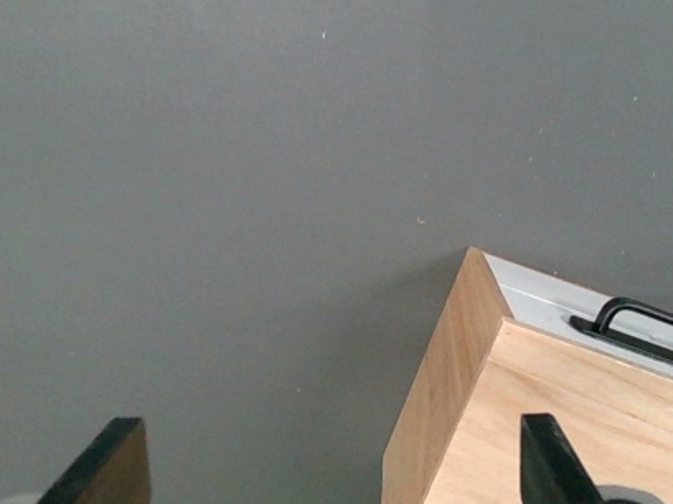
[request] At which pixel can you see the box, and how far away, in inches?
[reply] (x=634, y=448), 17.9 inches
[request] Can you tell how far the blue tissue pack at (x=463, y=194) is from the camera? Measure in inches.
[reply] not visible
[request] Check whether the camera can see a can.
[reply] no
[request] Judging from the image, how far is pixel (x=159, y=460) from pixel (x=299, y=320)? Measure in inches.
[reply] 9.2 inches
